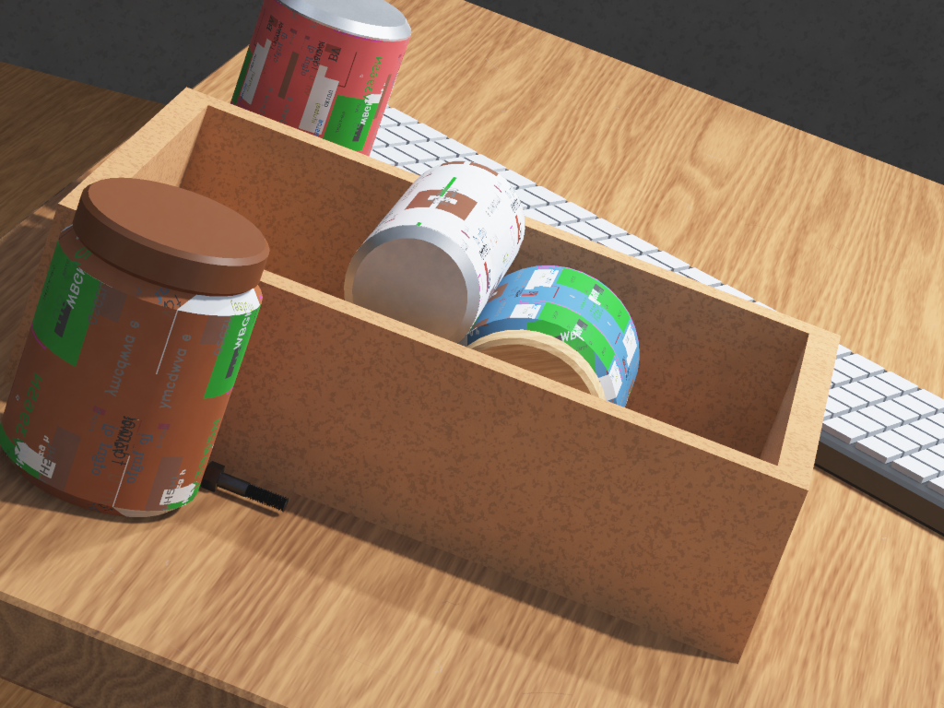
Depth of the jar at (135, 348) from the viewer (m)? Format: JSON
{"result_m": 1.19}
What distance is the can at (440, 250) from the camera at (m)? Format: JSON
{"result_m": 1.30}
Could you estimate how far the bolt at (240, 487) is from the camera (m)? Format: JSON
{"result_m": 1.27}
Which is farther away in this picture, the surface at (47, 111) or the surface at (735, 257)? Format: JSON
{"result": "surface at (47, 111)"}
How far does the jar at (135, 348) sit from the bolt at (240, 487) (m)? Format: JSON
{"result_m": 0.10}
